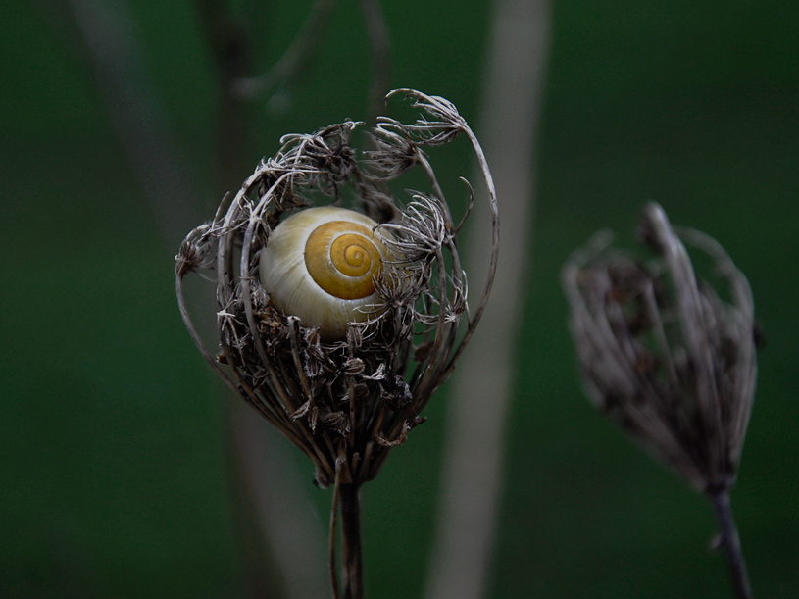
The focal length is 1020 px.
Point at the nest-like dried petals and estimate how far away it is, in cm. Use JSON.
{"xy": [373, 350], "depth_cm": 13.9}
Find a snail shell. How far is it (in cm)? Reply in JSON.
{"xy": [324, 268], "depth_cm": 13.6}
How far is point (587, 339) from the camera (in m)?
0.188
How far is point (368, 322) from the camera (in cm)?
13.7
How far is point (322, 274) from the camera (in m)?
0.136
